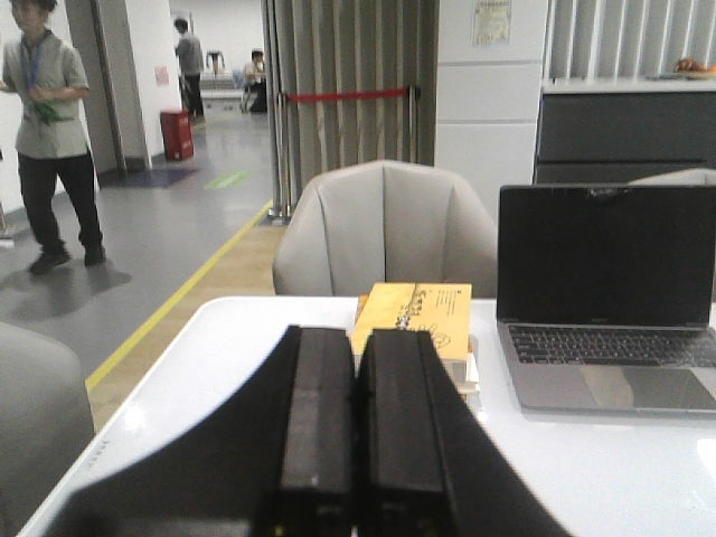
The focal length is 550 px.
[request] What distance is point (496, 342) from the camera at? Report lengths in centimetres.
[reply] 78.3 centimetres
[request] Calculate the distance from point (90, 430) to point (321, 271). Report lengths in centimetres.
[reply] 51.6 centimetres
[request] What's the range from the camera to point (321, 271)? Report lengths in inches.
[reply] 45.3 inches
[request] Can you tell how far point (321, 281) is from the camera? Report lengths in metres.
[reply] 1.149 metres
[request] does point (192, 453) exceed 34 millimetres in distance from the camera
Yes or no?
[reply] yes
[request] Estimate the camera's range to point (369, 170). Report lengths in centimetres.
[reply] 120.8 centimetres
